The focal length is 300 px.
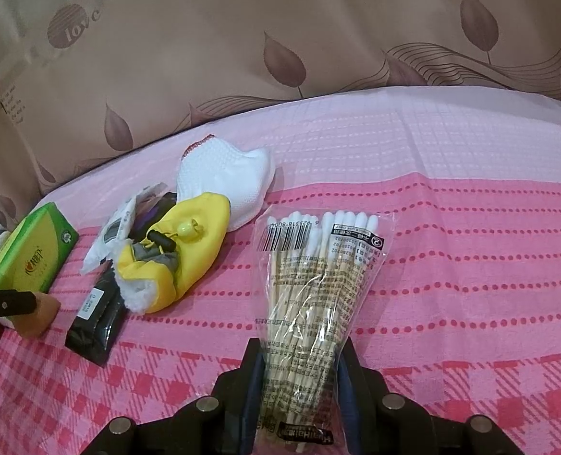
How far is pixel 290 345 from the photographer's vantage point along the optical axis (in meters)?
0.101

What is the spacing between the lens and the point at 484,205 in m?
0.154

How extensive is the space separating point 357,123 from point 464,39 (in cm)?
19.7

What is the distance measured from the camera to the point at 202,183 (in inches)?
8.17

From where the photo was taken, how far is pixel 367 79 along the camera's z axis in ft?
1.056

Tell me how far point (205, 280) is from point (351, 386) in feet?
0.387

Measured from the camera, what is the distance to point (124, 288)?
0.508 ft

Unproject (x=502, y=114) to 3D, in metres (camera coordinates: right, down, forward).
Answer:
(0.224, -0.129, 0.231)

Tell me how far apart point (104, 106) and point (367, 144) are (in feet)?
1.386

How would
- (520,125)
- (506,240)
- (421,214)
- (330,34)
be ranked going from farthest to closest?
(330,34), (520,125), (421,214), (506,240)

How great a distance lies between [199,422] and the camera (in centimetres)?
6.4

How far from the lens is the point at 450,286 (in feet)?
0.405

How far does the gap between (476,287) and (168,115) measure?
436 mm

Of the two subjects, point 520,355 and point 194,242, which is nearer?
point 520,355

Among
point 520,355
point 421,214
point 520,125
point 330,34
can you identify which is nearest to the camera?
point 520,355

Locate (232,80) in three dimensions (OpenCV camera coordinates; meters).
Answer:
(-0.066, -0.198, 0.362)

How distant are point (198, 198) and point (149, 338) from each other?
0.091 metres

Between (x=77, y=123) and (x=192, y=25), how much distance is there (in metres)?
0.285

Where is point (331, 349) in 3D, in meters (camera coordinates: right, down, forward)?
(0.018, 0.043, 0.098)

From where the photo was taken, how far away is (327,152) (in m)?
0.244

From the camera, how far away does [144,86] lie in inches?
14.99

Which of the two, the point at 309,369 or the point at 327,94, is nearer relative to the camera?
the point at 309,369

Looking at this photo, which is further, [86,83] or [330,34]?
[86,83]
